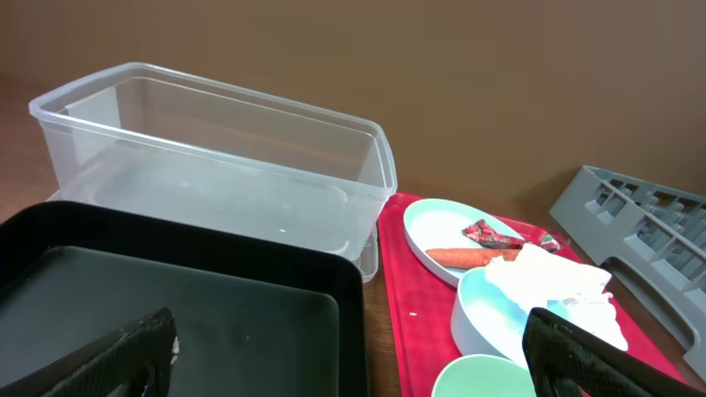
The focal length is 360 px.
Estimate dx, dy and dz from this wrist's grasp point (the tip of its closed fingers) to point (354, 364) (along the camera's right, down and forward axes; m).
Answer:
(0.002, 0.083, 0.158)

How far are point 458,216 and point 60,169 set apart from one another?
46.3 centimetres

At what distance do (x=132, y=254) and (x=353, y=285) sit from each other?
0.632 feet

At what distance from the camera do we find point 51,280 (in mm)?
267

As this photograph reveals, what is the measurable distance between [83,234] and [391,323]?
0.277m

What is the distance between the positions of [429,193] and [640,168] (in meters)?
0.398

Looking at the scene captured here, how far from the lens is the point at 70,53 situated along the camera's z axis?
0.530 meters

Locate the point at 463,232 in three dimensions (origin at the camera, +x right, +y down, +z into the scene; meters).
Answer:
(0.151, 0.044, 0.491)

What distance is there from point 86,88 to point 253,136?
0.596 feet

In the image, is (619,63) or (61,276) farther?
(619,63)

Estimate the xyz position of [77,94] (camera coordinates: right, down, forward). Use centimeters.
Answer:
(-26.5, -10.2, 34.0)

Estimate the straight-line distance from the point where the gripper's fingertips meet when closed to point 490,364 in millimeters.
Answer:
211

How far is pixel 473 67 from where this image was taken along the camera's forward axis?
0.547m

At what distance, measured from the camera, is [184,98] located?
447mm

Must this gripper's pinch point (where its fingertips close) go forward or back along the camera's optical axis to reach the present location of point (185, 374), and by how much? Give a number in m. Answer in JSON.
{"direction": "forward", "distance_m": 0.141}

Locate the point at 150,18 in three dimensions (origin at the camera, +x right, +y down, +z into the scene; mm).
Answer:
(-291, -260, 507)

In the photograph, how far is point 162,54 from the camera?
533mm

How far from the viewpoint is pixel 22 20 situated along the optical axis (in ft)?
1.662

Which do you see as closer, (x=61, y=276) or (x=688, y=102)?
(x=61, y=276)

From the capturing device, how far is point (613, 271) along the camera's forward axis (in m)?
0.521

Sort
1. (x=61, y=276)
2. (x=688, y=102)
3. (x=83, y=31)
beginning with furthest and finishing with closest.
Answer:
(x=688, y=102) > (x=83, y=31) > (x=61, y=276)

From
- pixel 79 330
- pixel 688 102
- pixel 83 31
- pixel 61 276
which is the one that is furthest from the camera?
pixel 688 102

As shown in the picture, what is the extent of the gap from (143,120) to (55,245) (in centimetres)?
21.4

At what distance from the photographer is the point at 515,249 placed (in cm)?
43.9

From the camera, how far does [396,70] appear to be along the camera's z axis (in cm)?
54.8

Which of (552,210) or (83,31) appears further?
(552,210)

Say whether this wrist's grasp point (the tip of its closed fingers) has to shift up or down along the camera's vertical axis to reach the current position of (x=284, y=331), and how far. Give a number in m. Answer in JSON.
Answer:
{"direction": "down", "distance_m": 0.072}
